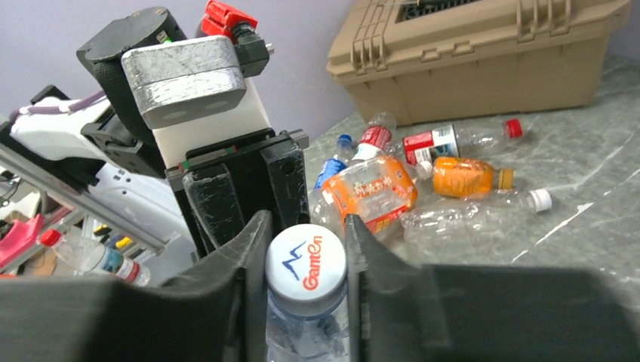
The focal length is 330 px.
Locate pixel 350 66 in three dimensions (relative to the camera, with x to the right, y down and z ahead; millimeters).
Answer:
(45, -205, 595)

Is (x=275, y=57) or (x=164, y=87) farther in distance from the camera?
(x=275, y=57)

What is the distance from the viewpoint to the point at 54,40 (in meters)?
0.575

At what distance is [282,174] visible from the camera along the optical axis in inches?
6.81

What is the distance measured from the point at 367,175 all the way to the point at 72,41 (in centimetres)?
58.2

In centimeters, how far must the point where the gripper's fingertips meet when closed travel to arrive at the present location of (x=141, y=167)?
19.7

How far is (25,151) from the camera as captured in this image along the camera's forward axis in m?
0.391

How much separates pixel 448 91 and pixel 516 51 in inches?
5.23

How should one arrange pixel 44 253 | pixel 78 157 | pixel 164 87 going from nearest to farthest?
pixel 164 87 < pixel 78 157 < pixel 44 253

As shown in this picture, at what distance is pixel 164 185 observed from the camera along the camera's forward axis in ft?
1.584

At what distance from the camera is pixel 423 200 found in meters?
0.576

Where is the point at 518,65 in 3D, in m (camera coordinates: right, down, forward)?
(0.305, -0.181, 0.513)

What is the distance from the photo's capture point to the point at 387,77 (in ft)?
1.911

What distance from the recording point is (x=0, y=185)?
102.2cm

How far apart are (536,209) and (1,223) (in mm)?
1606

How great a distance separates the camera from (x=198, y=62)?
12.6cm

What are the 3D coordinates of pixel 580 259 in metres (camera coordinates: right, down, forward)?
(0.330, 0.104, 0.419)

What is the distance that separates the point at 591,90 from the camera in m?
0.518

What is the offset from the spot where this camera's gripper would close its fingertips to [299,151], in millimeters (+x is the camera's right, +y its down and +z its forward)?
(-8, -34, 26)

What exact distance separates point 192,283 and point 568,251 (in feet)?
1.670

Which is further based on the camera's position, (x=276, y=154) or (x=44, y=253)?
(x=44, y=253)

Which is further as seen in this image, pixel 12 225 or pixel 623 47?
pixel 12 225

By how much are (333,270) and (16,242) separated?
4.789 feet

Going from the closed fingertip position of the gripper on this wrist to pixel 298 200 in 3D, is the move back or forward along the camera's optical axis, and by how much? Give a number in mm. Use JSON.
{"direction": "forward", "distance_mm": 33}

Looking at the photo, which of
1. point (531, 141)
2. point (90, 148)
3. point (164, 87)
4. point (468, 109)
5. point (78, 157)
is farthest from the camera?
point (468, 109)

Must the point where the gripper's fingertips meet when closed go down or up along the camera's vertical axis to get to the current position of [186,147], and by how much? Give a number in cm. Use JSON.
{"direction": "up", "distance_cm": 3.5}

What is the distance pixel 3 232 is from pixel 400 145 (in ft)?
4.665
